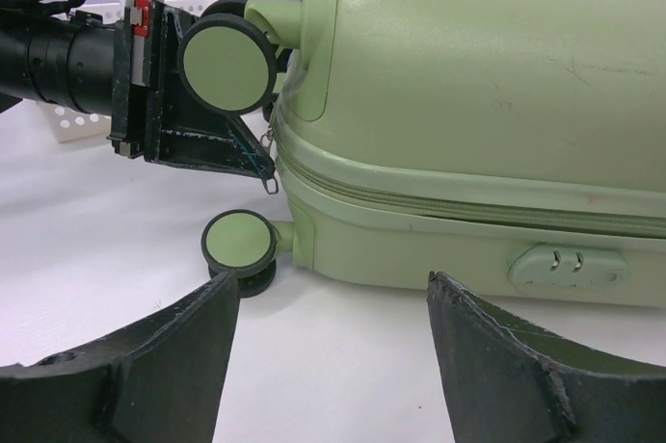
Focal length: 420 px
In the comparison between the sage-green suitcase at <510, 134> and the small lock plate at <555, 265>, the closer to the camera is the sage-green suitcase.
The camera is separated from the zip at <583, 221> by twenty-six centimetres.
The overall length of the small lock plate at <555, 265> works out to eight centimetres.
